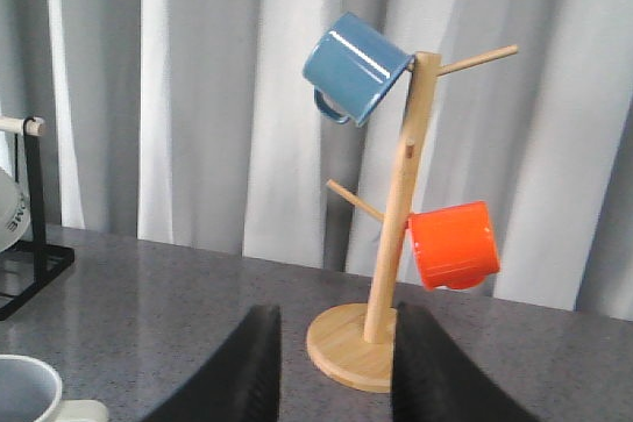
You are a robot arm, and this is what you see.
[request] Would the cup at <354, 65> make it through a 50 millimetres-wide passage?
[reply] nope
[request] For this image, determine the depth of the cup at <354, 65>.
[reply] 453 millimetres
